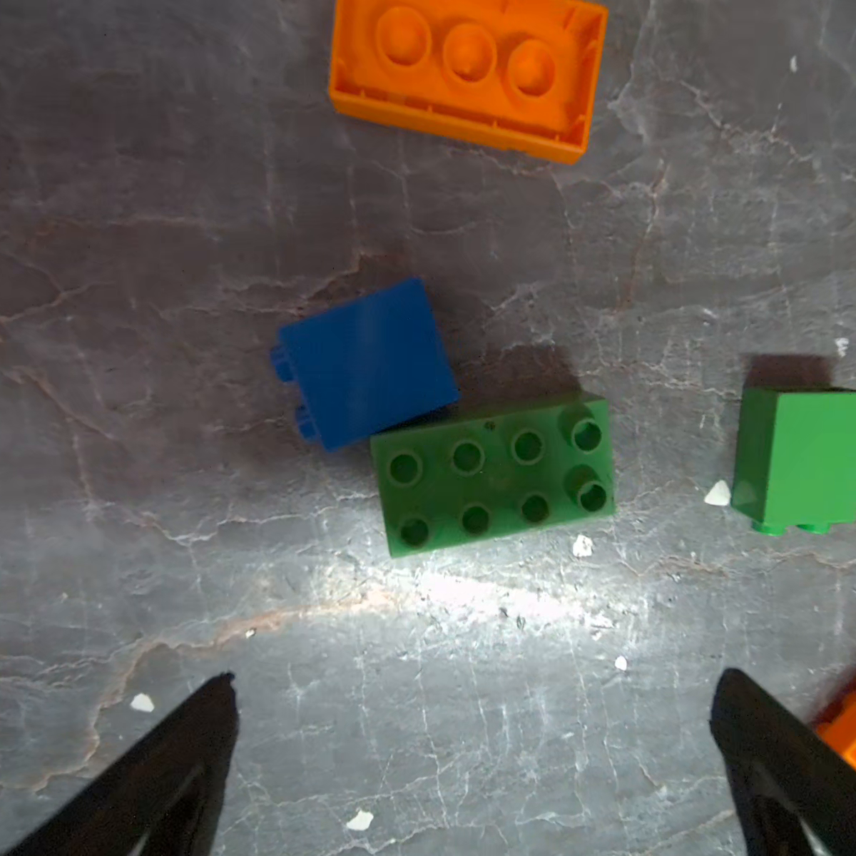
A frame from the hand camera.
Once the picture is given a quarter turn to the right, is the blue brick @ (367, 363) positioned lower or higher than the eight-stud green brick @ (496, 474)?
Higher.
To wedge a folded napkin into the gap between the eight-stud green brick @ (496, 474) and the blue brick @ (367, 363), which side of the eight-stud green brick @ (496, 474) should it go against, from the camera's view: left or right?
Left.
